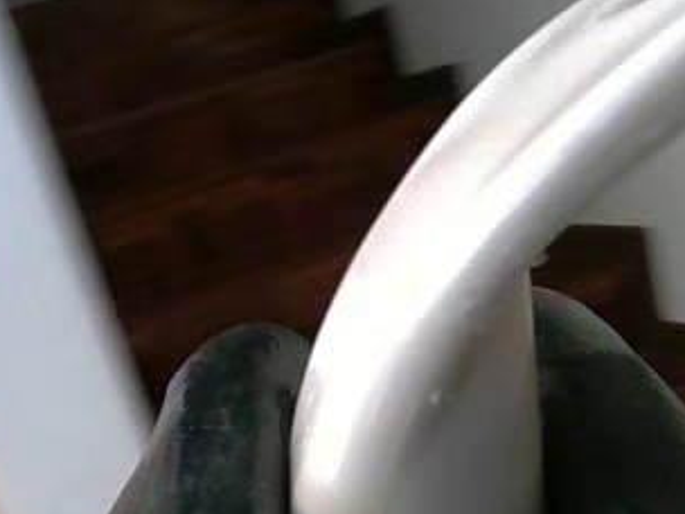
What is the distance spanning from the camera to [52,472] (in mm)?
788

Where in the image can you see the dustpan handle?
(481, 467)

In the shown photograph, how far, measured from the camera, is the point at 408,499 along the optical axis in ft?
0.197

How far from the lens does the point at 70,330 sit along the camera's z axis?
0.795 meters

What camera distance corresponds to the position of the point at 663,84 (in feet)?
0.324

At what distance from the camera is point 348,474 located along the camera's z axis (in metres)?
0.061

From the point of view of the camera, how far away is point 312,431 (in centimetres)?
6.4
